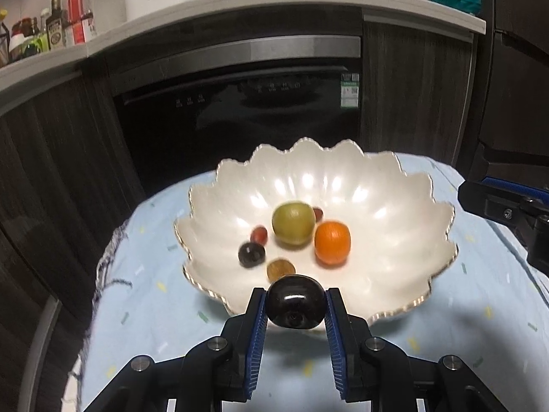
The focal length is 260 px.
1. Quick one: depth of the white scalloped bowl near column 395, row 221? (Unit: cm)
Close to 29.2 cm.
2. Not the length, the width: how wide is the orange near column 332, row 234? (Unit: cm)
3.5 cm, roughly.
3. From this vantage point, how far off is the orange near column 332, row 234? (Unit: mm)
About 242 mm.
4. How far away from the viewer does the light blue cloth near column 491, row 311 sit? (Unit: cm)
20.1 cm.
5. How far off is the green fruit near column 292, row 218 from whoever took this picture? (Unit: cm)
It's roughly 26.1 cm from the lens.
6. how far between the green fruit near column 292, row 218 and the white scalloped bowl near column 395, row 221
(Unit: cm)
approx 12.5 cm
